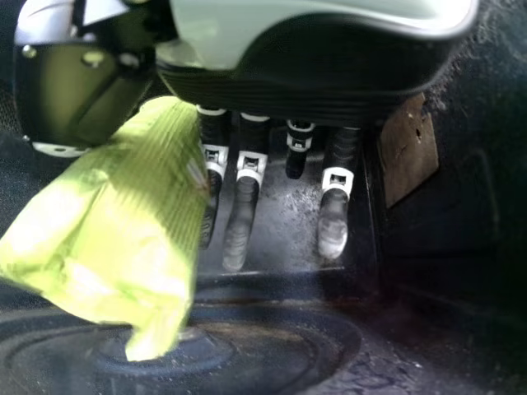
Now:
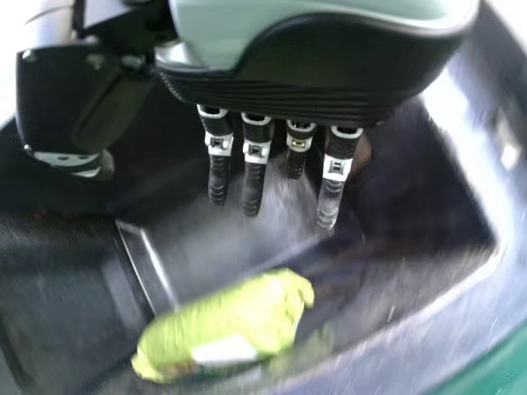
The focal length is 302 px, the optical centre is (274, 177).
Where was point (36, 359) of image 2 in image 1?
out of view
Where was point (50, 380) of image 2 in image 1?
out of view
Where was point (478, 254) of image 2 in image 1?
out of view
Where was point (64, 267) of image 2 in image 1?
[17, 168]
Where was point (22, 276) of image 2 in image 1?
out of view
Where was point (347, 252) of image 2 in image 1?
[347, 300]
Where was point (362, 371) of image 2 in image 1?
out of view
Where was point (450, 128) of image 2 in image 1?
out of view
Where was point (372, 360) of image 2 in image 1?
out of view
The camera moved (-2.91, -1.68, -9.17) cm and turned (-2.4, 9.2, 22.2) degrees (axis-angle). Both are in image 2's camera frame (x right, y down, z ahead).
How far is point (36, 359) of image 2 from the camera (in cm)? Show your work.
Same point in image 1: out of view, so can't triangulate
Depth ≈ 16.3 cm
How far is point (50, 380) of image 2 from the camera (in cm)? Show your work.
Same point in image 1: out of view, so can't triangulate
Depth ≈ 16.2 cm
